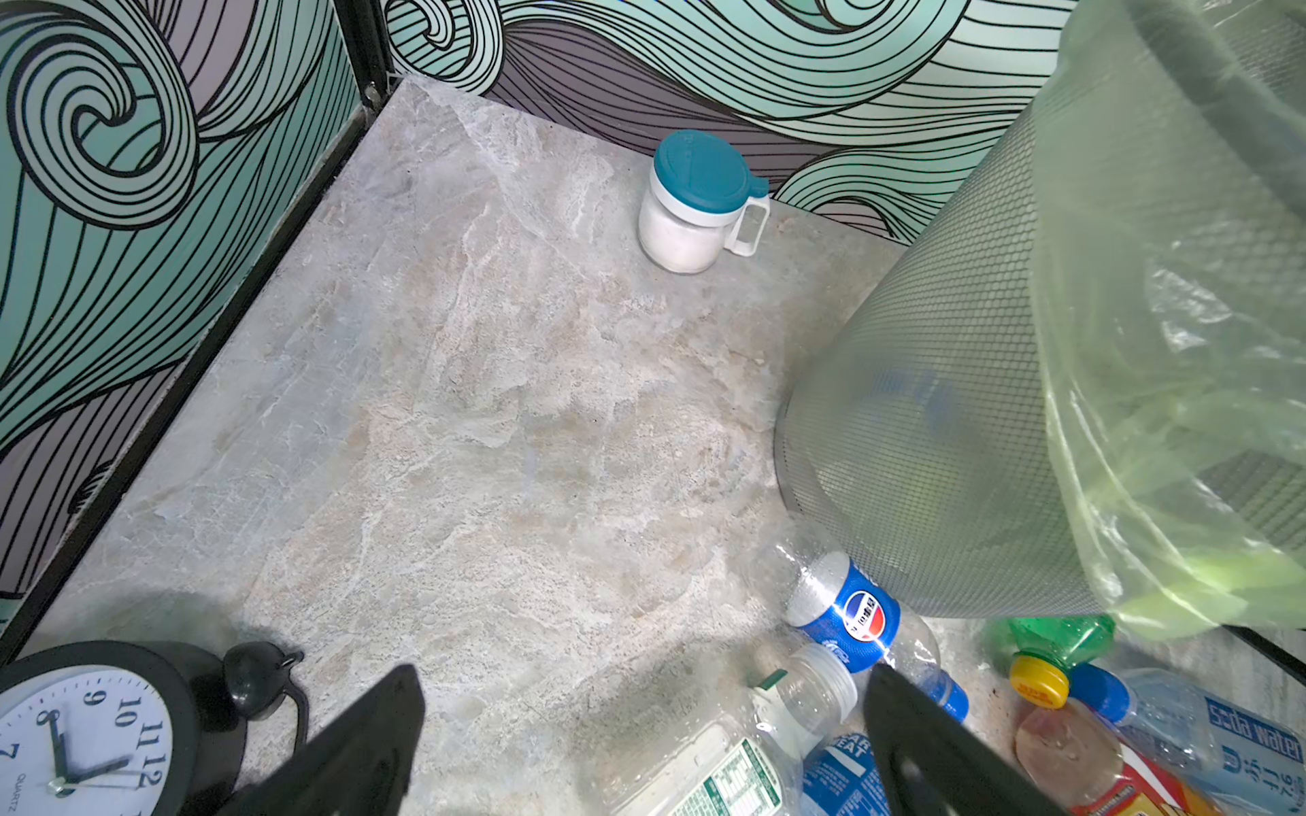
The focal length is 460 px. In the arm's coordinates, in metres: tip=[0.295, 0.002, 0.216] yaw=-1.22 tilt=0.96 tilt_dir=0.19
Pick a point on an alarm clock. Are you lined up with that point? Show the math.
Alarm clock: at (124, 721)
Where the gripper would land, going straight down: (560, 679)
Gap right in the picture ≈ -0.195 m
Gap up in the picture ≈ -0.014 m
Picture right, in the arm's axes = (cos(yaw), sin(yaw)) = (cos(-1.22), sin(-1.22)) = (0.344, -0.939)
Picture up, in the arm's axes = (-sin(yaw), cos(yaw)) = (0.939, 0.344)
Move = gap right × picture right + gap up × picture up = -0.195 × (0.344, -0.939) + (-0.014) × (0.939, 0.344) = (-0.080, 0.178) m
Goal = tip + move = (0.295, 0.002) + (-0.080, 0.178) = (0.215, 0.180) m
Distance to move = √((-0.080)² + 0.178²) = 0.195 m
Lined up (within 0.02 m)? 0.195 ≥ 0.02, so no
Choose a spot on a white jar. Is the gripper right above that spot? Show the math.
White jar: at (700, 194)
Where the gripper would land, going straight down: (560, 679)
Gap right in the picture ≈ 0.080 m
Gap up in the picture ≈ 0.321 m
Picture right, in the arm's axes = (cos(yaw), sin(yaw)) = (cos(-1.22), sin(-1.22)) = (0.344, -0.939)
Picture up, in the arm's axes = (-sin(yaw), cos(yaw)) = (0.939, 0.344)
Move = gap right × picture right + gap up × picture up = 0.080 × (0.344, -0.939) + 0.321 × (0.939, 0.344) = (0.329, 0.035) m
Goal = tip + move = (0.295, 0.002) + (0.329, 0.035) = (0.624, 0.037) m
Distance to move = √(0.329² + 0.035²) = 0.331 m
Lined up (within 0.02 m)? 0.331 ≥ 0.02, so no
